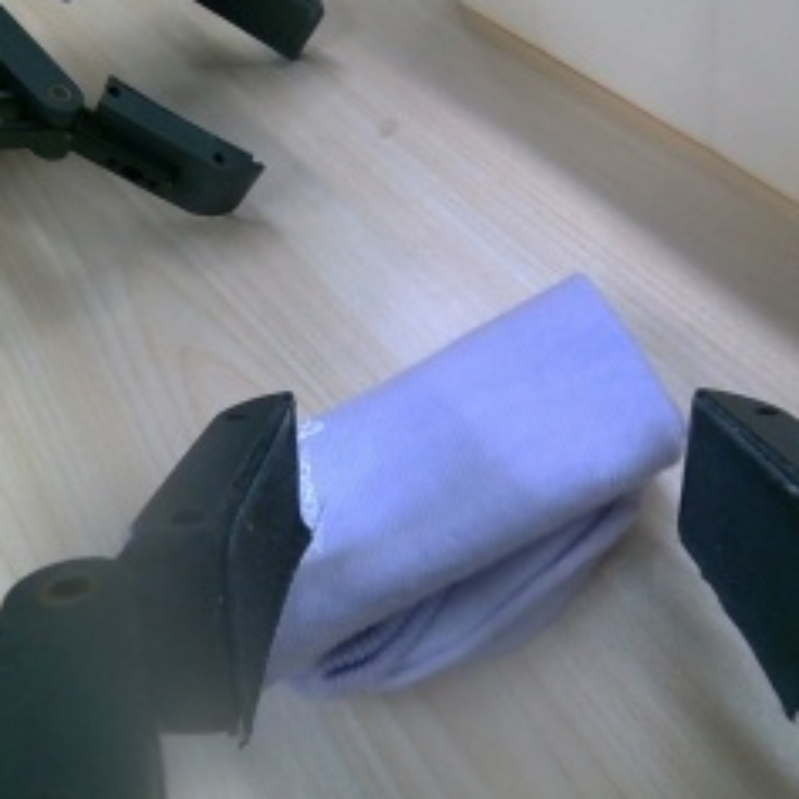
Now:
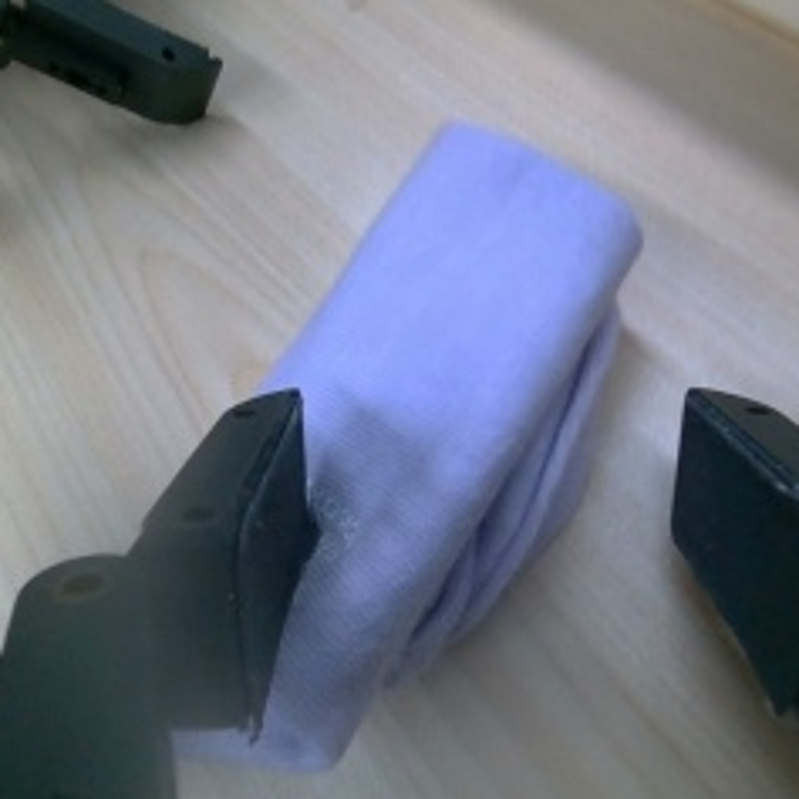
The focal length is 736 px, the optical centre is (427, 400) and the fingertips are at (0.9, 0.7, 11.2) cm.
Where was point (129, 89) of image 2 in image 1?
[178, 185]
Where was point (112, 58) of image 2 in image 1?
[168, 158]
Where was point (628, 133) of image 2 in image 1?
[631, 268]
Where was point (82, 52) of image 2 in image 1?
[141, 151]
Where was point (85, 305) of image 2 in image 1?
[128, 397]
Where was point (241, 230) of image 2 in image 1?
[275, 335]
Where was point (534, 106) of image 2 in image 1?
[547, 237]
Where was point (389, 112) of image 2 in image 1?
[417, 235]
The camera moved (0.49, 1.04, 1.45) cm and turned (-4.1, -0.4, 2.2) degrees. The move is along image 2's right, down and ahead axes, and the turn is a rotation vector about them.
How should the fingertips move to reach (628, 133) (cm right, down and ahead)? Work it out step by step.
In image 1: (631, 268)
Lens distortion: small
Corrected for the turn = (631, 268) rotated by (4.1, 0.4, -2.2) degrees = (634, 204)
Parallax in y = 204 - 133 = 71 px
Pixels from centre = 204 - 400 = -196 px
Depth = (focal length · move down - pixels from centre · move ahead) / parallax = (736 · 1.04 - (-196) · 1.45) / 71 = (765.44 - (-284.2)) / 71 = 1049.64 / 71 = 14.8 cm
Right of the camera = (x - centre x) · depth / focal length = (628 - 427) · 14.8 / 736 = 4.0 cm
Down from the camera = (y - centre y) · depth / focal length = (133 - 400) · 14.8 / 736 = -5.4 cm
From the fingertips = (right, down, depth) - fingertips = (4.0, -5.4, 14.8) - (0.9, 0.7, 11.2) = (3.1, -6.1, 3.6) cm
Is that point where the fingertips would close? no
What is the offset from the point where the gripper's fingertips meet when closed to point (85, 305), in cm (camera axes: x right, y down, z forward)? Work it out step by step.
In image 1: (128, 397)
Lens distortion: small
Corrected for the turn = (128, 397) rotated by (4.1, 0.4, -2.2) degrees = (132, 356)
Parallax in y = 356 - 305 = 51 px
Pixels from centre = 356 - 400 = -44 px
Depth = (focal length · move down - pixels from centre · move ahead) / parallax = (736 · 1.04 - (-44) · 1.45) / 51 = (765.44 - (-63.8)) / 51 = 829.24 / 51 = 16.3 cm
Right of the camera = (x - centre x) · depth / focal length = (85 - 427) · 16.3 / 736 = -7.6 cm
Down from the camera = (y - centre y) · depth / focal length = (305 - 400) · 16.3 / 736 = -2.1 cm
From the fingertips = (right, down, depth) - fingertips = (-7.6, -2.1, 16.3) - (0.9, 0.7, 11.2) = (-8.5, -2.8, 5.1) cm
Is that point where the fingertips would close? no
